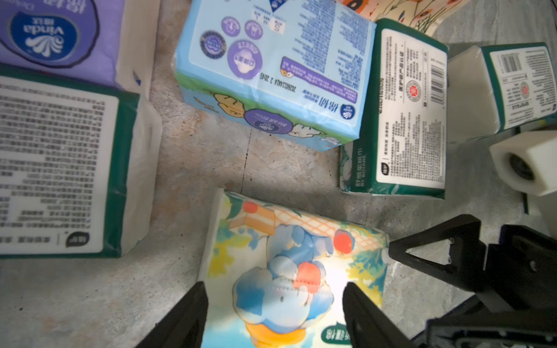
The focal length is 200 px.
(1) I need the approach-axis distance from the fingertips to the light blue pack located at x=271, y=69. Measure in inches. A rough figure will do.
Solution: 3 in
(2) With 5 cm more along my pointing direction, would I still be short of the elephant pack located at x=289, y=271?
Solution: no
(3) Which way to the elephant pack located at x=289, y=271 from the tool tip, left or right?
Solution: right
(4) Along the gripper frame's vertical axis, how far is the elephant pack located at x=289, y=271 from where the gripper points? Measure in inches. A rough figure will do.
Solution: 1 in down
